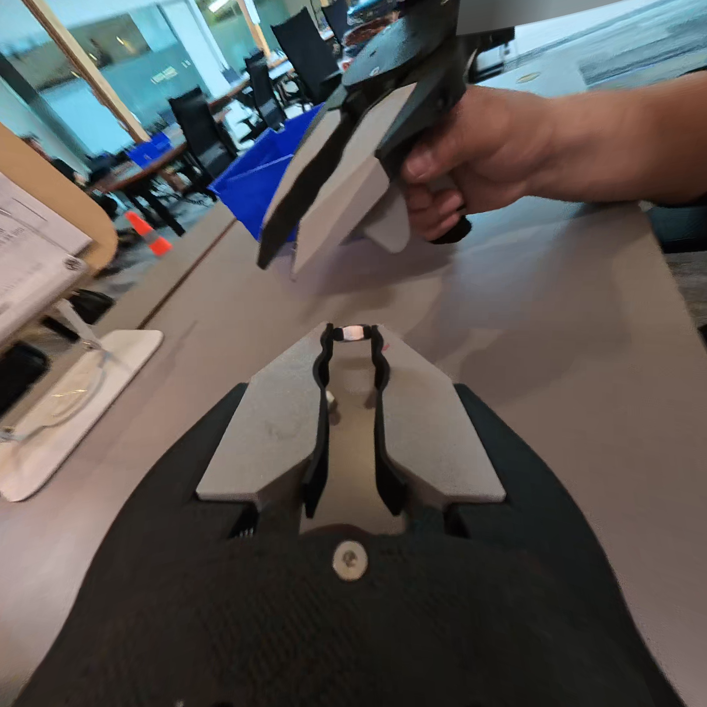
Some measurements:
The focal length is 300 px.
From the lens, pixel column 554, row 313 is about 8.1 in away.
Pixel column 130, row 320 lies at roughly 19.0 in from the camera.
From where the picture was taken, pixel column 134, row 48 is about 193.5 in away.
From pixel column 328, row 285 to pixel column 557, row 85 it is 18.0 in.
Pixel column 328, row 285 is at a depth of 13.0 in.
